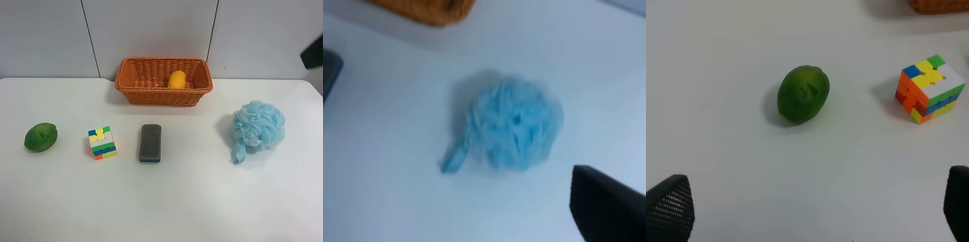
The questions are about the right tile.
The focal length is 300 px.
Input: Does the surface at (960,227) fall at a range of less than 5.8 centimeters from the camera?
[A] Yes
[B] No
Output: [B] No
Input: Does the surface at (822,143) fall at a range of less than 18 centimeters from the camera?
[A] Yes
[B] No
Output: [B] No
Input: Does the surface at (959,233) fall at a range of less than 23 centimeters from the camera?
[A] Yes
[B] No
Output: [A] Yes
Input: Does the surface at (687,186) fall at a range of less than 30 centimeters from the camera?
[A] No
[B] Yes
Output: [B] Yes
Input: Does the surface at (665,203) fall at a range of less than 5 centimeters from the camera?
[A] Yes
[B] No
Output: [B] No
